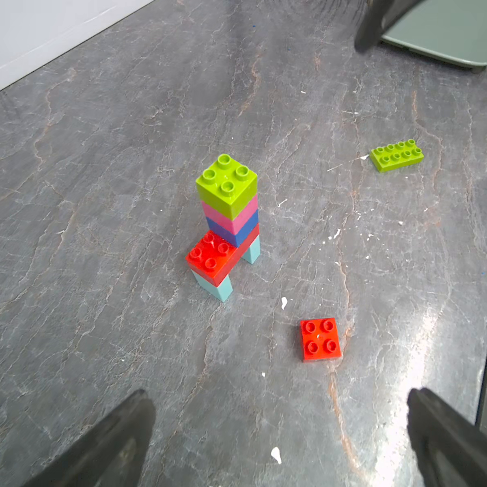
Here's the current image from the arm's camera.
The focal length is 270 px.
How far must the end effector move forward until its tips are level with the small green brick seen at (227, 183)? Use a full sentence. The along-axis distance from the fingertips to the small green brick seen at (227, 183) works out to 12.2 cm.
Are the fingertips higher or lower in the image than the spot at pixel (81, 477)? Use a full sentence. The fingertips are higher in the image.
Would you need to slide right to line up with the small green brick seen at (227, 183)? No
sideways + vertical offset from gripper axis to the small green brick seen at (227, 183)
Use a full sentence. In the gripper's frame, pointing the fingers straight at the small green brick seen at (227, 183) calls for a shift of 3.6 cm left and 3.9 cm up.
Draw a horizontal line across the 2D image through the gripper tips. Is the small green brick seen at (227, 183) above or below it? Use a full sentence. In the 2D image, the small green brick seen at (227, 183) is above the gripper tips.
